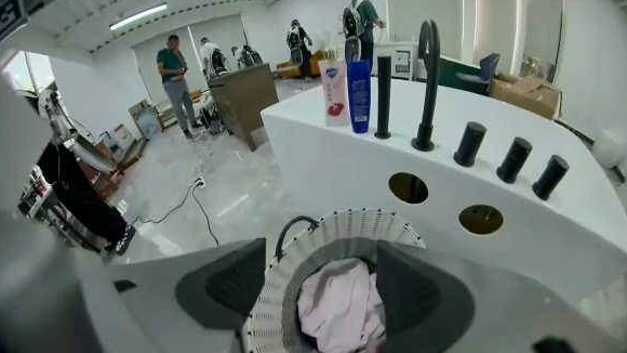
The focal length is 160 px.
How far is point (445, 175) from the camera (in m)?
0.312
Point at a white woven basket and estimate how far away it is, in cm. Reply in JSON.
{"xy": [269, 302], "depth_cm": 35.1}
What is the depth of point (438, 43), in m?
0.247
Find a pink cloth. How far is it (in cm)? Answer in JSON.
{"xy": [341, 309], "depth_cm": 38.8}
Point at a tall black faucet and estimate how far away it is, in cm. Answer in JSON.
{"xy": [430, 91], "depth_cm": 29.1}
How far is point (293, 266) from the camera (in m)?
0.416
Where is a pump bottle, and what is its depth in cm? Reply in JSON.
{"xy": [336, 94], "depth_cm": 43.0}
